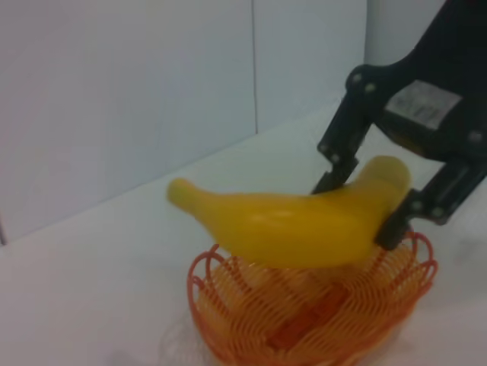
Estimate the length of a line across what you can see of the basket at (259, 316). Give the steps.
Physical size ≈ 13.8 cm
Opposite edges: (191, 311), (420, 296)
Size in the image = sqrt((420 - 191)^2 + (311 - 296)^2) = 229 px
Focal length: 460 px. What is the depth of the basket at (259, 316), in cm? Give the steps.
Depth = focal length * physical size / size in the image = 460 * 13.8 / 229 = 27.7 cm
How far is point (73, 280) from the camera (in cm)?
37.3
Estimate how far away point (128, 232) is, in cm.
44.0
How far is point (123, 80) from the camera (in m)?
0.48
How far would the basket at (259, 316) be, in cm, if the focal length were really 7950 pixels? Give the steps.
Depth = focal length * physical size / size in the image = 7950 * 13.8 / 229 = 479.1 cm
